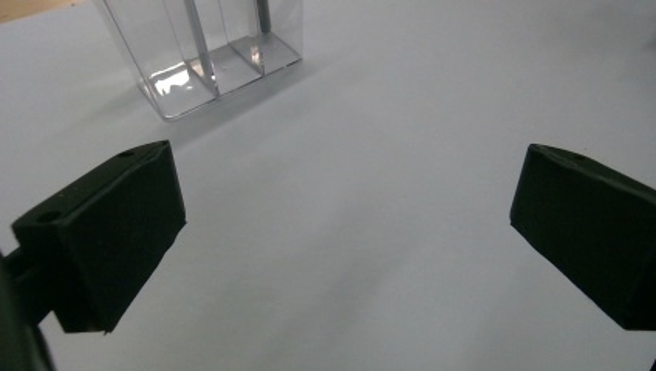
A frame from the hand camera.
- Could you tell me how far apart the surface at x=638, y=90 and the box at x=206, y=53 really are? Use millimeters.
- 357 millimeters.
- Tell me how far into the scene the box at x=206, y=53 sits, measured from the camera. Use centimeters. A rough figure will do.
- 23 centimeters.
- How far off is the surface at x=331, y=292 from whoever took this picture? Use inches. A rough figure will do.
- 7 inches.
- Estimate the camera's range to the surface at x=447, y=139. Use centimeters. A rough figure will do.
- 25 centimeters.
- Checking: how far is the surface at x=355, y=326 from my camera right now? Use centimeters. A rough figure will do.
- 17 centimeters.
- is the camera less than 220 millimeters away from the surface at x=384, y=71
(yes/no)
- No.
